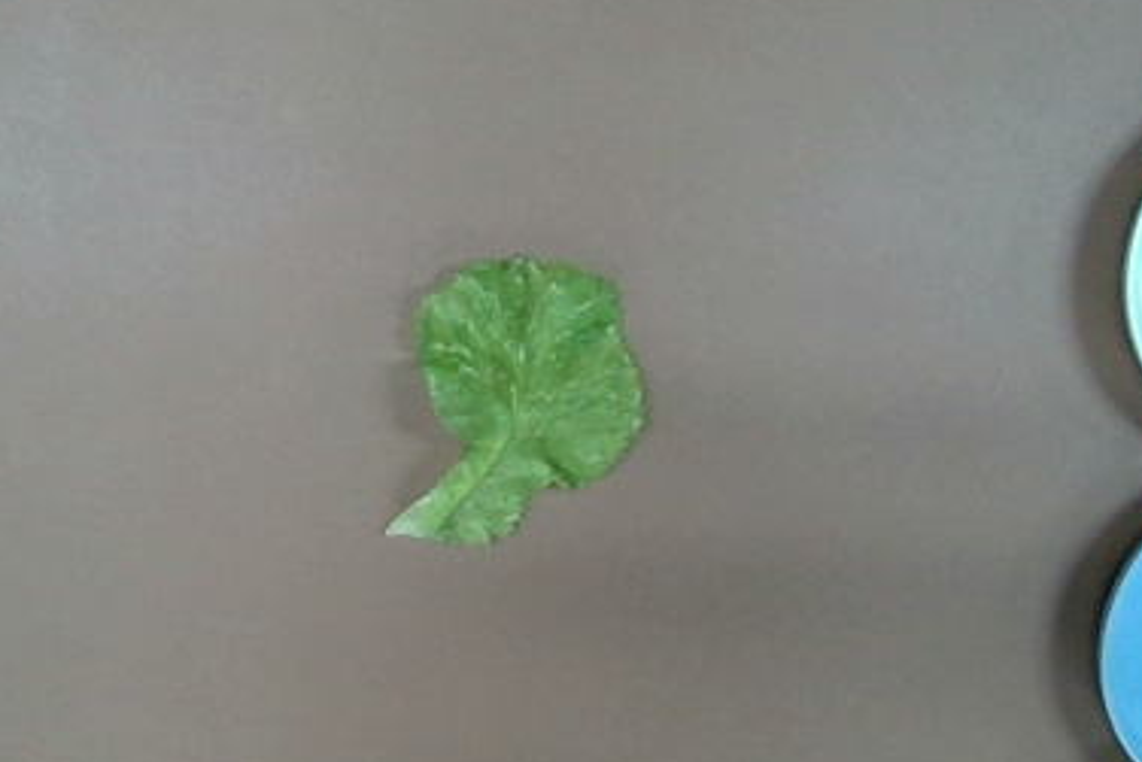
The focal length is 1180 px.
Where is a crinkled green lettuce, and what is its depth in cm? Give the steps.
Location: (520, 347)
Opposite edges: (507, 533), (544, 266)
Apparent size = √((544 − 507)² + (533 − 266)²) = 270 px
Real size ≈ 14.1 cm
Distance from the camera = focal length × real size / apparent size = 1180 × 14.1 / 270 = 61.6 cm
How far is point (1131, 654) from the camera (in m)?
0.635
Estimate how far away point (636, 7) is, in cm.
60.0
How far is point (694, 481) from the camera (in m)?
0.632
